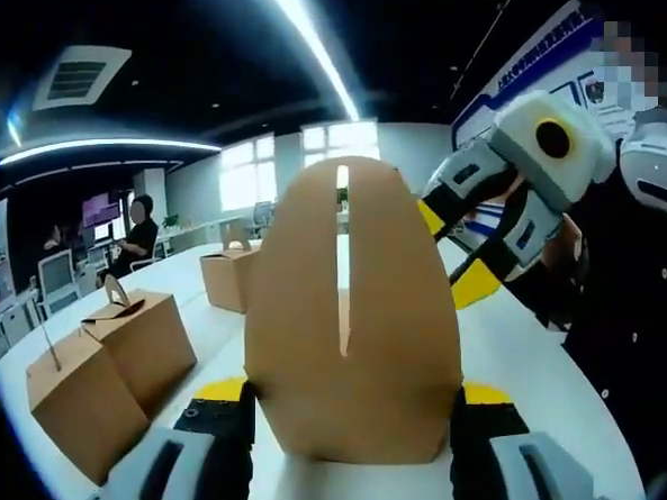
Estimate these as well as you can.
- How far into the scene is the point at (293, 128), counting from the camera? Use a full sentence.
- The distance between the lens and the point at (293, 128) is 4628 mm.
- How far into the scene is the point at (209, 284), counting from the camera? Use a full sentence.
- The distance between the lens and the point at (209, 284) is 348 mm.
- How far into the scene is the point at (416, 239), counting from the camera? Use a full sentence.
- The distance between the lens and the point at (416, 239) is 77 mm.
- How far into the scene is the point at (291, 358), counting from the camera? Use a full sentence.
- The distance between the lens and the point at (291, 358) is 84 mm.
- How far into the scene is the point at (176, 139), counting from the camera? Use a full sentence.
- The distance between the lens and the point at (176, 139) is 3366 mm.
